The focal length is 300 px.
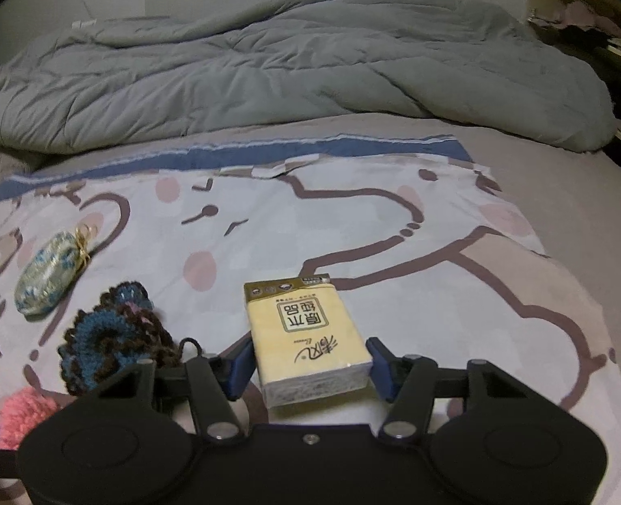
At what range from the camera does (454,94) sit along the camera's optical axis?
47.0 cm

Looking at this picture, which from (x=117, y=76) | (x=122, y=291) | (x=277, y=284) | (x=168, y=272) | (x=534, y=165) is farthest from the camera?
(x=117, y=76)

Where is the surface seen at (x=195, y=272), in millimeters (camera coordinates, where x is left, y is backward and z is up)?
(92, -230, -16)

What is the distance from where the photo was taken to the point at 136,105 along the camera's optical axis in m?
0.427

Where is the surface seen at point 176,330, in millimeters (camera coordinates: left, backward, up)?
(95, -194, -54)

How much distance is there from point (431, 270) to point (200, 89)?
1.526 feet

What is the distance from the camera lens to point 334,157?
33.7 centimetres

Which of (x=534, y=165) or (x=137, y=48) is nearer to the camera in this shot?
(x=534, y=165)

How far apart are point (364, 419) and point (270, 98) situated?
48.1 cm

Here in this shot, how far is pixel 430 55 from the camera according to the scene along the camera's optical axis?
1.593 ft

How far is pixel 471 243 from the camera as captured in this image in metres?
0.237

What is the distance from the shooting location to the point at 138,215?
276mm

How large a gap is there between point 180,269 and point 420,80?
50.5cm

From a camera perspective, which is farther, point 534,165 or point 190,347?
point 534,165

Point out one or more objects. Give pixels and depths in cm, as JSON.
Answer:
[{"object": "yellow tissue pack", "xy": [307, 335], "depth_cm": 12.4}, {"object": "cartoon-print sheet", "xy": [388, 239], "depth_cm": 25.1}, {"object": "rumpled grey duvet", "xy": [266, 76], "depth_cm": 45.5}]

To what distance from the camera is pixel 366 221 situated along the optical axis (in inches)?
10.55

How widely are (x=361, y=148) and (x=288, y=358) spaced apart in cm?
32.6

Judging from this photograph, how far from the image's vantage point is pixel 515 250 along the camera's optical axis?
8.92 inches
